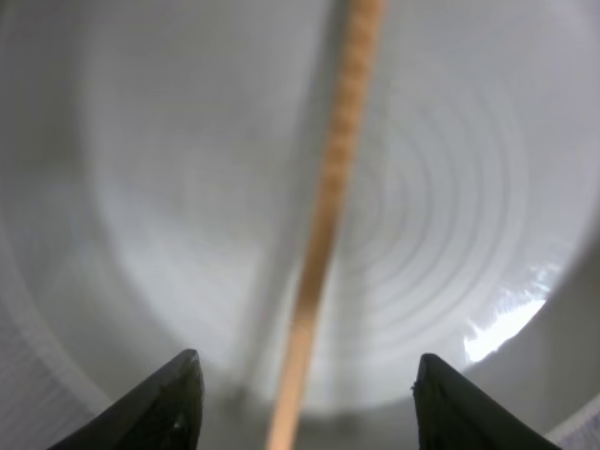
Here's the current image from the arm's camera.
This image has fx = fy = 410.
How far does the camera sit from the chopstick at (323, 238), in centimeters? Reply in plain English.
From where the picture was taken, the chopstick at (323, 238) is about 12.4 cm away.
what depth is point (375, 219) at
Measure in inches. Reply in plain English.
From where the picture was taken, point (375, 219) is about 4.9 in away.
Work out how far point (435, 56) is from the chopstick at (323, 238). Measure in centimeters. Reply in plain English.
Between point (435, 56) and the chopstick at (323, 238), the distance is 6.0 cm.
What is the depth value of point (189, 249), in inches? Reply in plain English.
From the viewpoint of this photo, point (189, 249) is 5.3 in away.
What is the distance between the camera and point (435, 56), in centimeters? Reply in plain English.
The distance from the camera to point (435, 56) is 11.0 cm.
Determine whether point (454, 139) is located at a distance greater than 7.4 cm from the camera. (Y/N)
Y
